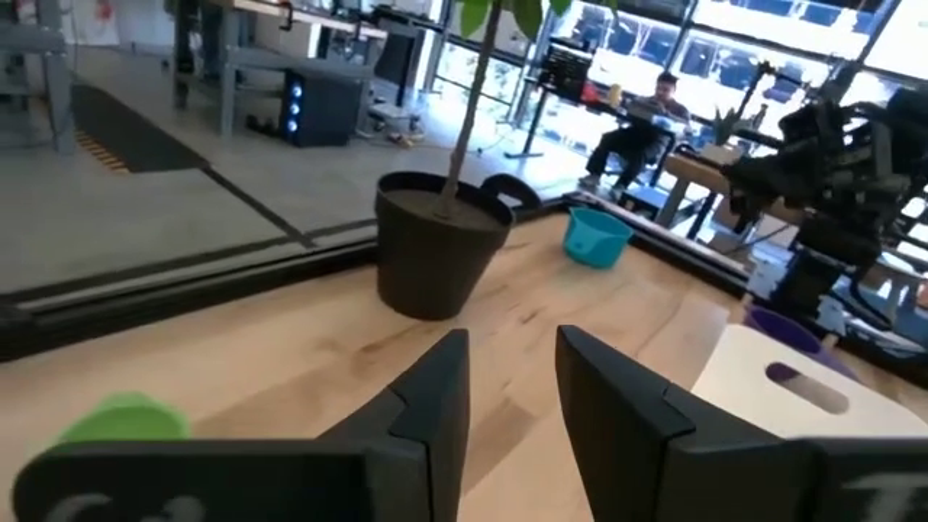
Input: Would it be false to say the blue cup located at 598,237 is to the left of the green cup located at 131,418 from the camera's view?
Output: yes
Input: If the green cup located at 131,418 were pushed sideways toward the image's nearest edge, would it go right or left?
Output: left
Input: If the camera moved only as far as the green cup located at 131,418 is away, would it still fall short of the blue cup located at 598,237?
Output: yes
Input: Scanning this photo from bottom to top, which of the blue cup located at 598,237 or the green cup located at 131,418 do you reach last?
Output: the blue cup
